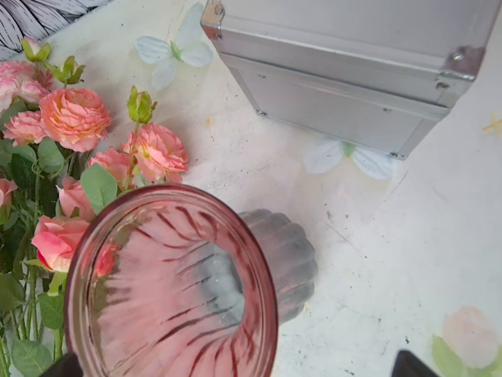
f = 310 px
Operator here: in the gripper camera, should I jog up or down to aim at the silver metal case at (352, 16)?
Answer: Up.
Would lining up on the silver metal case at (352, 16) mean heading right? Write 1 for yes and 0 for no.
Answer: 1
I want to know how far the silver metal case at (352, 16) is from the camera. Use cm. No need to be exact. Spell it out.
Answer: Seventeen centimetres.
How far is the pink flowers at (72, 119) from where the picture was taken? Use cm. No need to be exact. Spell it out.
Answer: Thirty-four centimetres.
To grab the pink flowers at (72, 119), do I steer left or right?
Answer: Left.
